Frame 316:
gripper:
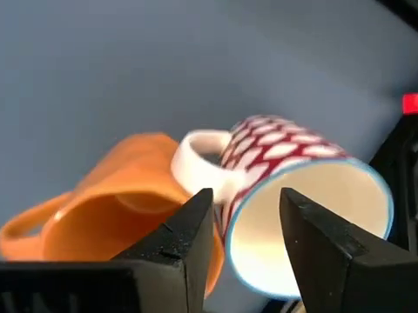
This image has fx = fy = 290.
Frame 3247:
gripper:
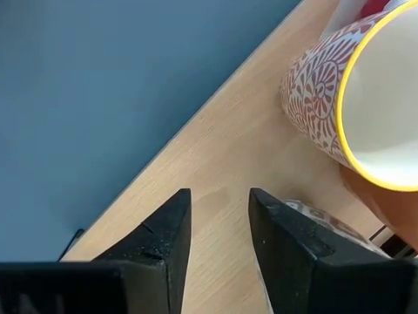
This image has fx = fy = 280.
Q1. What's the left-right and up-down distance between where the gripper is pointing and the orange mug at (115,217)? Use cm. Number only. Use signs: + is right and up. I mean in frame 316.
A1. -9, -6

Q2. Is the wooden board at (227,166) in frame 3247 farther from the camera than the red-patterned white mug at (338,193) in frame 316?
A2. yes

